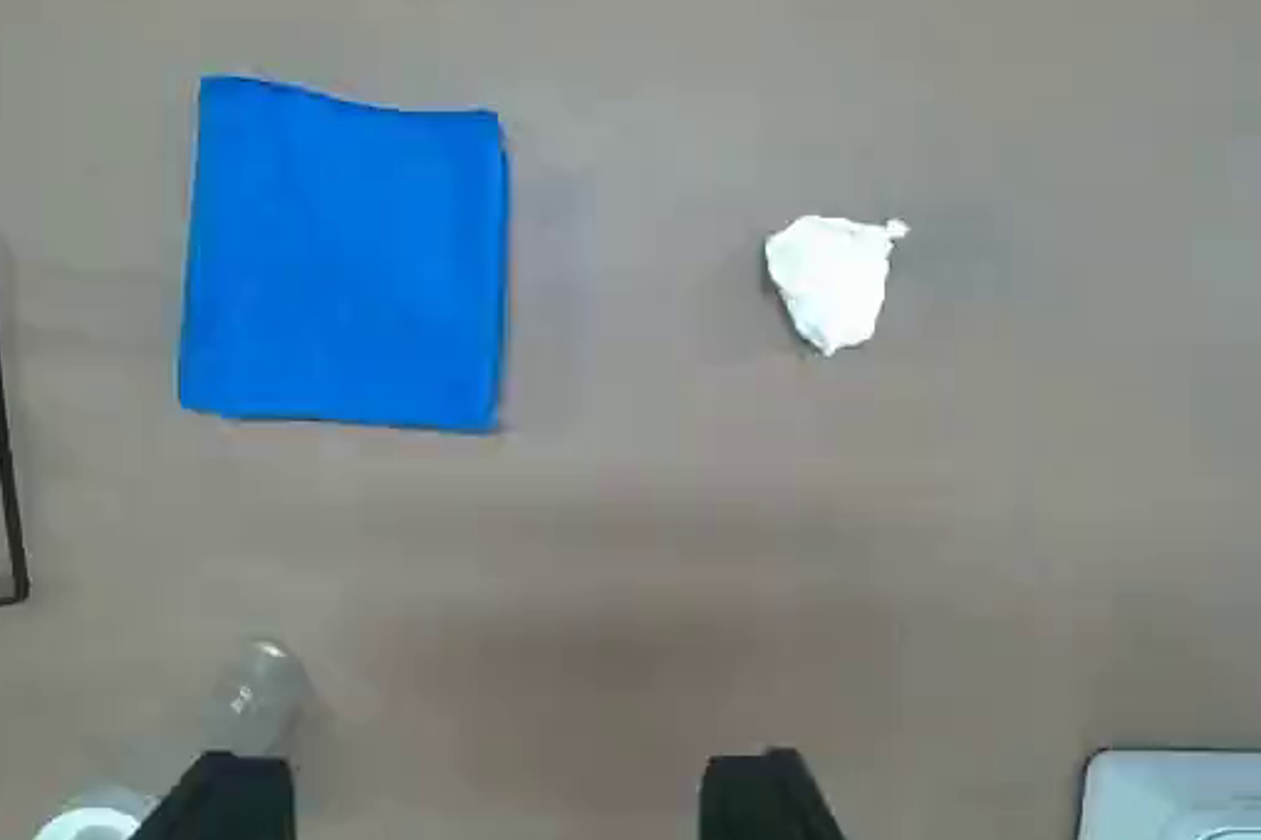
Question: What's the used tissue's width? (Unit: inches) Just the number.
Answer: 2.6

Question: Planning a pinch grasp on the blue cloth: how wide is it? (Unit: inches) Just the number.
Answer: 7.2

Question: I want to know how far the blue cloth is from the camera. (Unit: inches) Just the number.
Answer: 21.5

